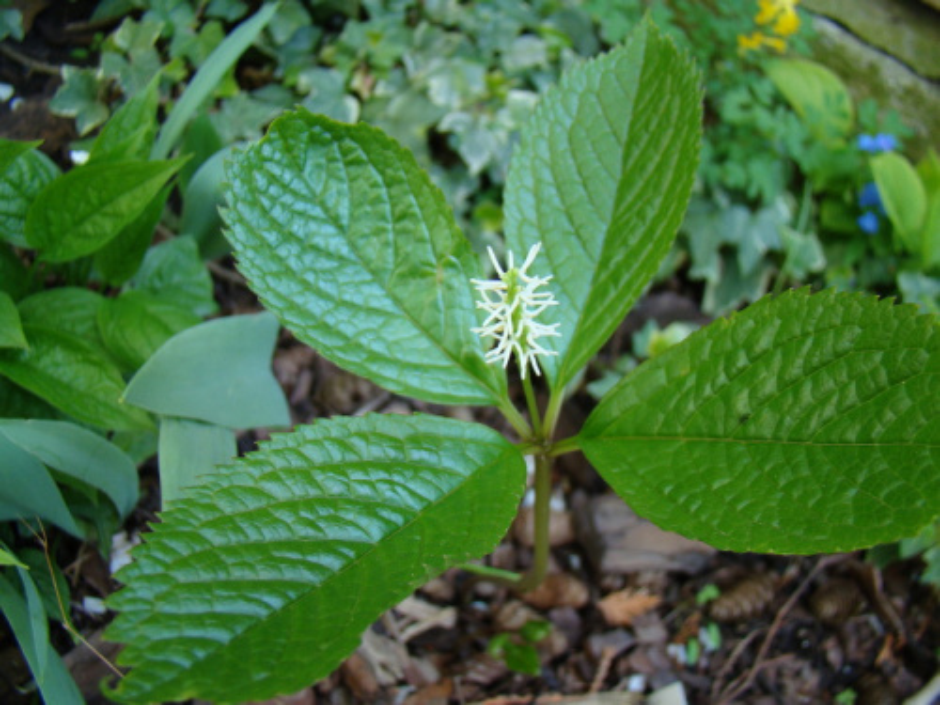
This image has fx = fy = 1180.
Tell me how wide the twig at (62, 604) is. Report lengths in millimeters. Leave out the unit.
Answer: 2
How much is the width of the plant stem at (540, 527), in millimeters? Leave out the unit.
Answer: 4
How far is the leaf midrib at (329, 579) away from the twig at (62, 604), in millimeters? Leave out the unit.
Answer: 150
From end to end, how long is the white flower spike, in millimeters? Leave out the unit.
Answer: 37
